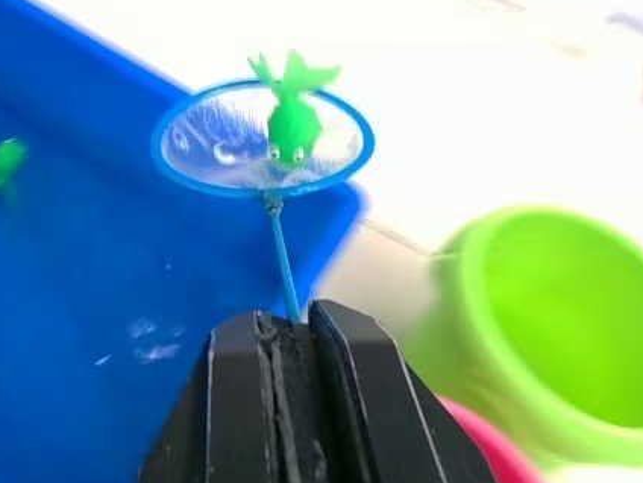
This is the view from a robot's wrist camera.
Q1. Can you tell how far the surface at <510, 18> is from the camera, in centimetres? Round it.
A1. The surface at <510, 18> appears at a camera distance of 59cm.

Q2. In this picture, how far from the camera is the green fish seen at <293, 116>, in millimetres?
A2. Along the camera's viewing axis, the green fish seen at <293, 116> is 198mm out.

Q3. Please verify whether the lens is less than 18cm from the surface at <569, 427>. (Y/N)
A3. N

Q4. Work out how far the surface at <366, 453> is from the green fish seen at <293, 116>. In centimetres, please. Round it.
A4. The vector from the surface at <366, 453> to the green fish seen at <293, 116> has a length of 15cm.

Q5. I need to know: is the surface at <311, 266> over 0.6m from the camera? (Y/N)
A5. N

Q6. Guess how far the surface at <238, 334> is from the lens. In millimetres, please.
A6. The range from the camera to the surface at <238, 334> is 74mm.

